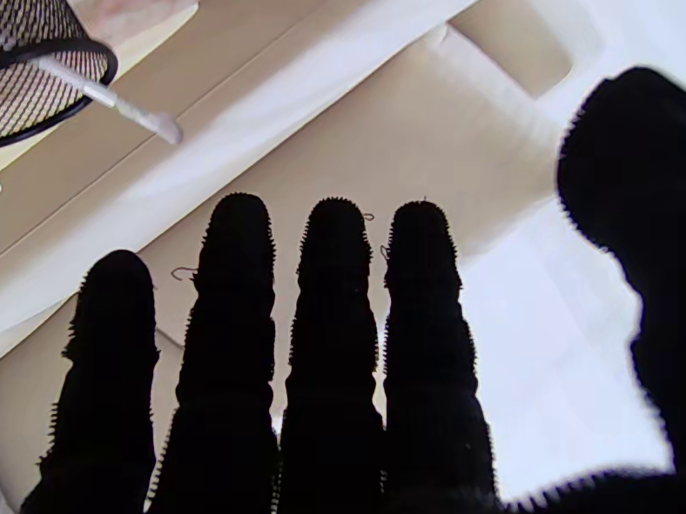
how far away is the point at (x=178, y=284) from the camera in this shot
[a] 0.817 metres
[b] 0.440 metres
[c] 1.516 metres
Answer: b
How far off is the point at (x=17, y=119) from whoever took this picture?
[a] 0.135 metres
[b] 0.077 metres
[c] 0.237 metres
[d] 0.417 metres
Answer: c
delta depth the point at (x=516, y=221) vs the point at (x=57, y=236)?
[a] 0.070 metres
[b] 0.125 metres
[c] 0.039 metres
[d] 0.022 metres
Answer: b
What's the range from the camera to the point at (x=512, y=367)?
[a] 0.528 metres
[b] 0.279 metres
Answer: a
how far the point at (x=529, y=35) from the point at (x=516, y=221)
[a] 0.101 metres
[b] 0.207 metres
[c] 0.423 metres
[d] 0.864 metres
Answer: b
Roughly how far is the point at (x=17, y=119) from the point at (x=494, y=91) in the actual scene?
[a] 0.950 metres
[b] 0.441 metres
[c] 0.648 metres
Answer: b
